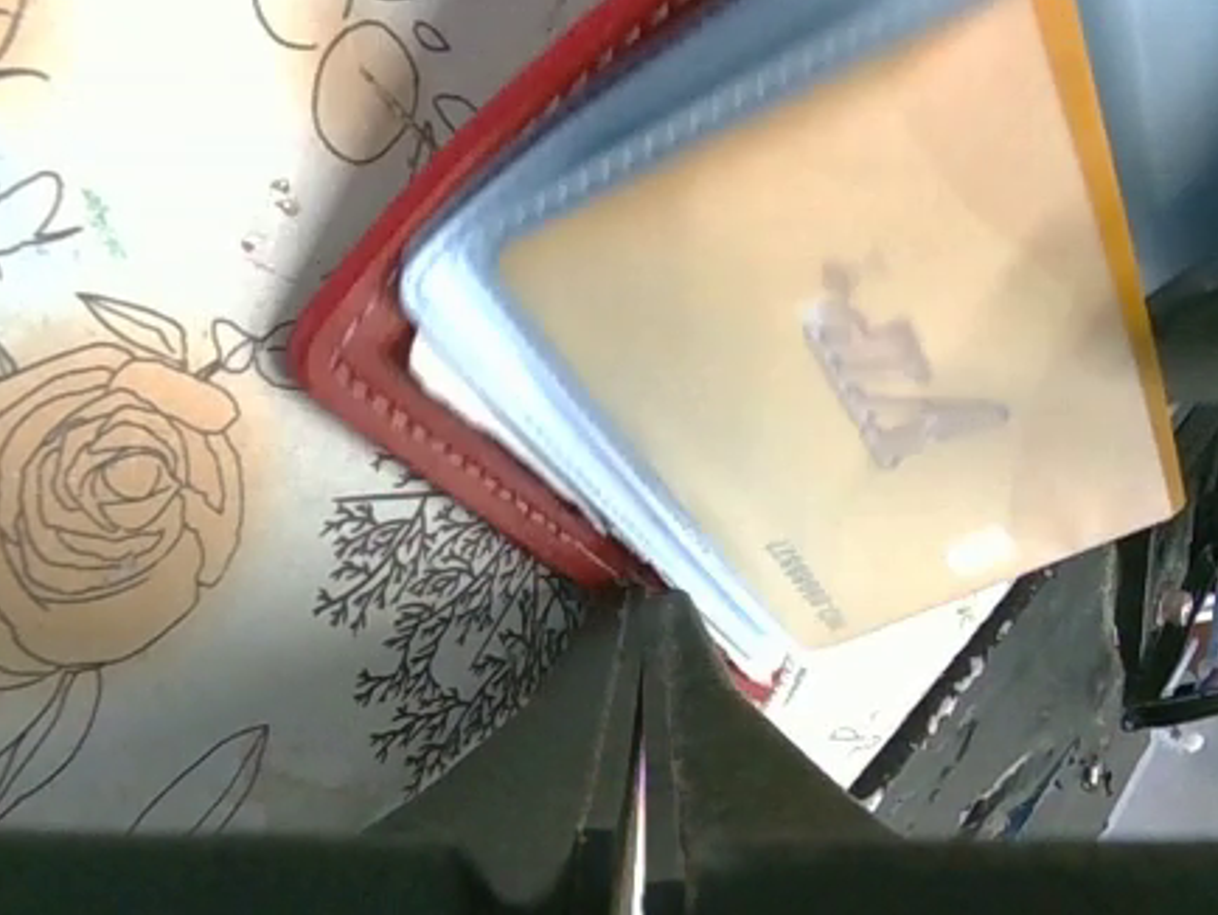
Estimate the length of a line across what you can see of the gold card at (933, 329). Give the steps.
Physical size ≈ 5.3 cm
Endpoints: (651, 468), (1127, 234)
Size in pixels = √((1127 - 651)² + (468 - 234)²) = 530 px
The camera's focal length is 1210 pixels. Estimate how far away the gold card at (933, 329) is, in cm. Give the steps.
Distance = focal length × physical size / size in pixels = 1210 × 5.3 / 530 = 12.1 cm
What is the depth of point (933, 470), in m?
0.14
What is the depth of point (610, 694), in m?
0.10
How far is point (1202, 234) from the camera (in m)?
0.15
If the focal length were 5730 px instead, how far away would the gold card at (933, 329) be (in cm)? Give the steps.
Distance = focal length × physical size / size in pixels = 5730 × 5.3 / 530 = 57.3 cm
